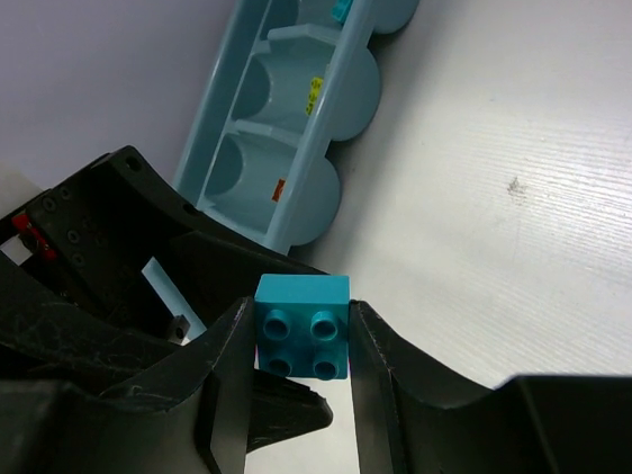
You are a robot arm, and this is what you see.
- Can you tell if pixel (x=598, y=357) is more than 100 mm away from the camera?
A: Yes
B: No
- A
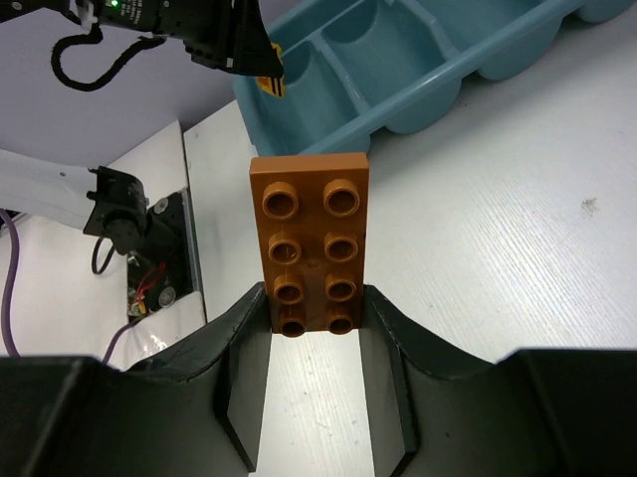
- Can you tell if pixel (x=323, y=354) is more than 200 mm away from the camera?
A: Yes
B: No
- A
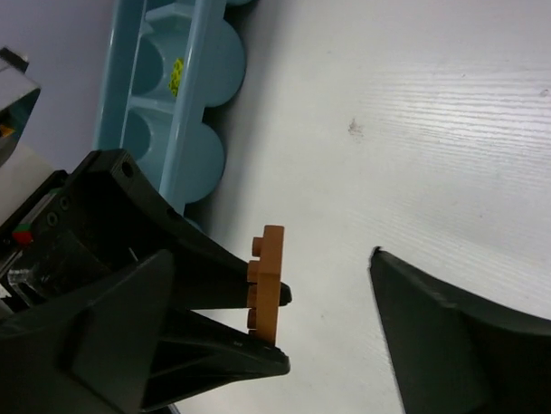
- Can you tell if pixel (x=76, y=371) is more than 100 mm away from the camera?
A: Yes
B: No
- B
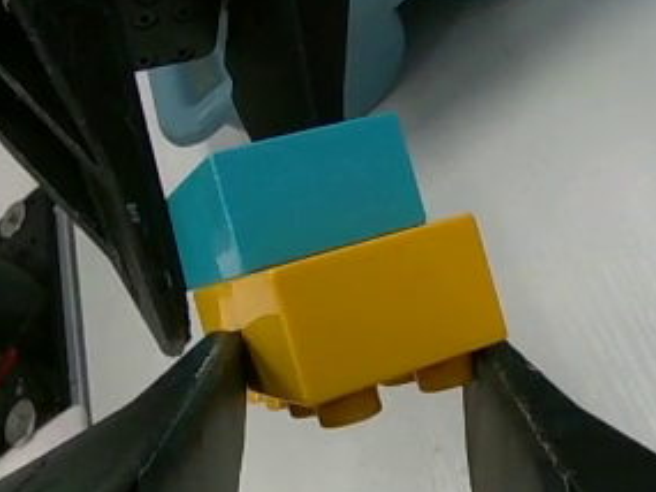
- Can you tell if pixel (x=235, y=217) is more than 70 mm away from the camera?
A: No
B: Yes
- B
